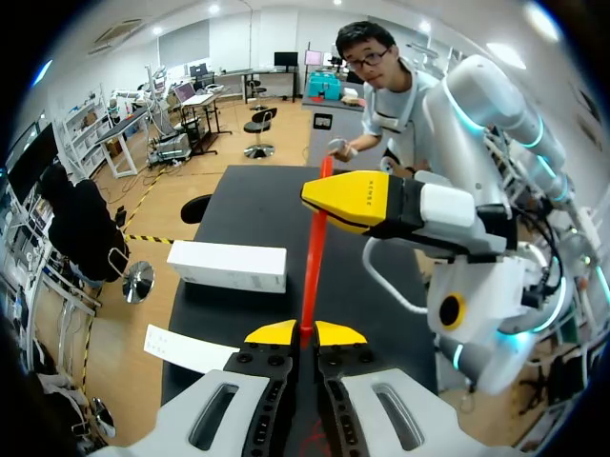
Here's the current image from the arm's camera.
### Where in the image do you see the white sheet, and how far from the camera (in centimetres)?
186,347, 27.7 cm

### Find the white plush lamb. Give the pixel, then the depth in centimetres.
Not in view.

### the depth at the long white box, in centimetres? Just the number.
38.8

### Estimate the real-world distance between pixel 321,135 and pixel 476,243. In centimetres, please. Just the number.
178.0

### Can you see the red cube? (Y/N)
N.

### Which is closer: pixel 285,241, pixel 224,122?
pixel 285,241

